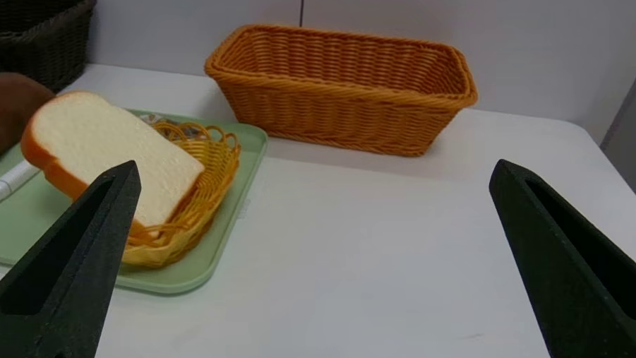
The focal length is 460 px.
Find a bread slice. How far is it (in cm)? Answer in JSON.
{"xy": [83, 136], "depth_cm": 35.9}
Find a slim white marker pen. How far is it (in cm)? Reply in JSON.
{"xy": [5, 186], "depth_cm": 42.5}
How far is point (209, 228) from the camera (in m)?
0.406
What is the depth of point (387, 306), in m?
0.348
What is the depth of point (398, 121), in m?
0.486
